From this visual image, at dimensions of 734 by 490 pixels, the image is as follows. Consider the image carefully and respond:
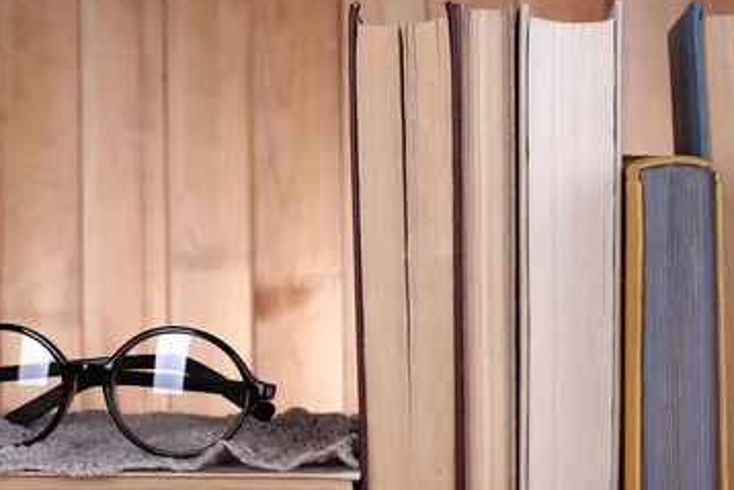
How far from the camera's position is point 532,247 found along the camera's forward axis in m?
0.64

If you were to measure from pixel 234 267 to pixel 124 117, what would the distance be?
0.21 metres

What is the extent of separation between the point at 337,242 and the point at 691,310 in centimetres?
75

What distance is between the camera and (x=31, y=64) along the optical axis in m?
1.31

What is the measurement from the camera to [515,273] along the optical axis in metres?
0.64

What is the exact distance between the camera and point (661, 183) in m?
0.60

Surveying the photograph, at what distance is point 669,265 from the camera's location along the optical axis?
1.98ft

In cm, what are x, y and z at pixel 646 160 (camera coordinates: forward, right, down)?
(62, 15, -4)

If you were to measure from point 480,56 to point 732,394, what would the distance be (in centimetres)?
23

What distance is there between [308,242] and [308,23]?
0.24 metres

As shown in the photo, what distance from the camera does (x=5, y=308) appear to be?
1313mm

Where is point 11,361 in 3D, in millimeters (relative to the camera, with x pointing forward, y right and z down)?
(1338, -408, 134)

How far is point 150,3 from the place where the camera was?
1316 millimetres

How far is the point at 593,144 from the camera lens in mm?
639

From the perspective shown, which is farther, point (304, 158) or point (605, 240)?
point (304, 158)

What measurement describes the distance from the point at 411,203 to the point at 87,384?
0.22m

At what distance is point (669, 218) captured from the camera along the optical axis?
1.98 feet

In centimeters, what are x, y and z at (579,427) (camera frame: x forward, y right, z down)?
(64, 11, 10)

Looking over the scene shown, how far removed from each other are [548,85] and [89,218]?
0.79m

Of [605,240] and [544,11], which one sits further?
[544,11]

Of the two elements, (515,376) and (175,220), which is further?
(175,220)
